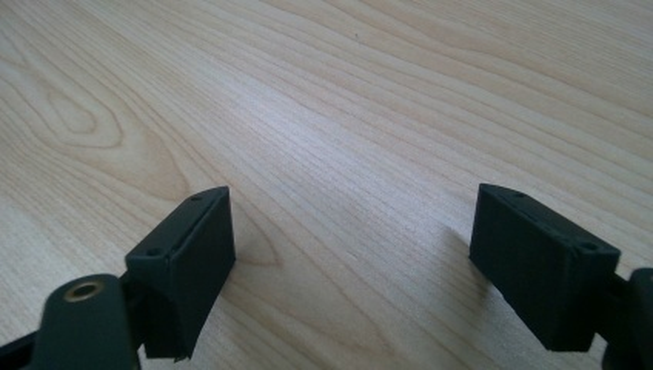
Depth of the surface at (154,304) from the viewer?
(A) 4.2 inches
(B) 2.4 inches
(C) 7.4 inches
B
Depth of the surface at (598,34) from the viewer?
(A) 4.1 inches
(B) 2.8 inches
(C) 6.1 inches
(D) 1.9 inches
C
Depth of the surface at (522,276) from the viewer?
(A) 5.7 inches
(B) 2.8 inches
B
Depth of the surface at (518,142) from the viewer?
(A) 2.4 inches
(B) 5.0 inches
B
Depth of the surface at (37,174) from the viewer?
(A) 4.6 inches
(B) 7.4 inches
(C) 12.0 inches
A
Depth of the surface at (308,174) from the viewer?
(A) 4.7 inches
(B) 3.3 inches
A
